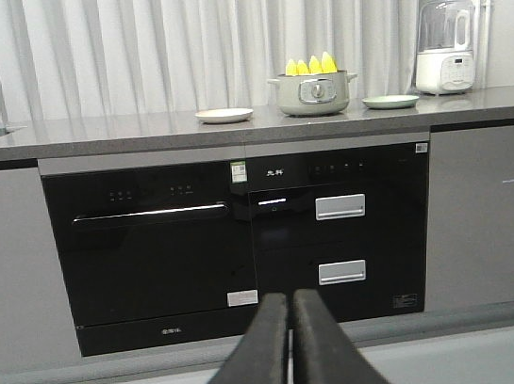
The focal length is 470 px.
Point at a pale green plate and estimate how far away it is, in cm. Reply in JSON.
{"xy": [391, 101], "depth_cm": 156.5}
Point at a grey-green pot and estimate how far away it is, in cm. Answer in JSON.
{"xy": [314, 95], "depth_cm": 146.7}
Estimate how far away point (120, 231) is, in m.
1.41
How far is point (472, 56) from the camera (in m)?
1.84
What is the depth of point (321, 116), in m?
1.51
